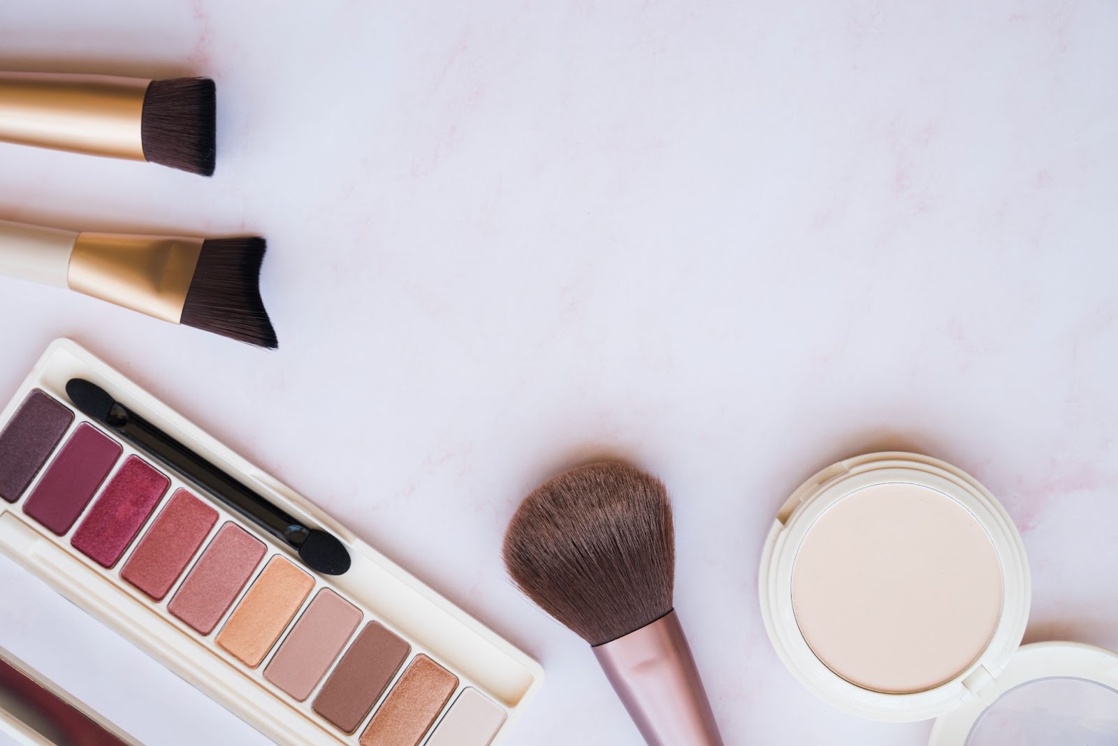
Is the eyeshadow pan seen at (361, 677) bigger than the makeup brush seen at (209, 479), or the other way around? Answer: makeup brush
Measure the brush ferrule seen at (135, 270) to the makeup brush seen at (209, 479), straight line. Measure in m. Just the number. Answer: 0.06
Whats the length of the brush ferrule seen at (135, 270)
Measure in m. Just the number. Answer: 0.03
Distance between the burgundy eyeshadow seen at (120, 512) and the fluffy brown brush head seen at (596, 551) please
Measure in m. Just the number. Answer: 0.12
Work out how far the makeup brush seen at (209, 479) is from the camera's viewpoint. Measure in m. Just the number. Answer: 0.23
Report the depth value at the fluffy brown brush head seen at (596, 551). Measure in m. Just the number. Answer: 0.22
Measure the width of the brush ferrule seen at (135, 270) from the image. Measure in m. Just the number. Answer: 0.02
